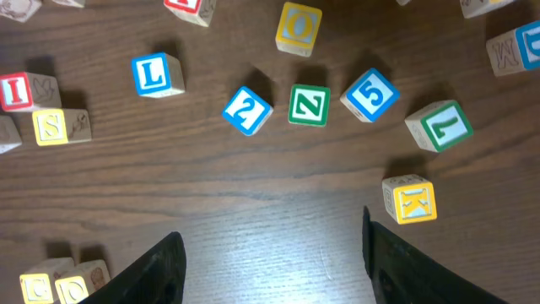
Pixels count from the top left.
(1) Tell me which way, left or right, the TCP should go for the plain yellow-faced cube at column 38, row 279.
Solution: left
(2) Report fingertip-to-yellow block at column 49, row 119 range. Measure in cm. Roughly is fine. Write numbers in words.
Solution: twenty-four centimetres
(3) Distance from the jaw tips to the plain yellow-faced cube at column 38, row 279 along the approach axis? Measure in cm. Roughly is fine. Write numbers in words.
Solution: eleven centimetres
(4) In this camera frame, is the plain yellow-faced cube at column 38, row 279 above or below where the gripper is pointing, i.e. should it move up or down?
Solution: down
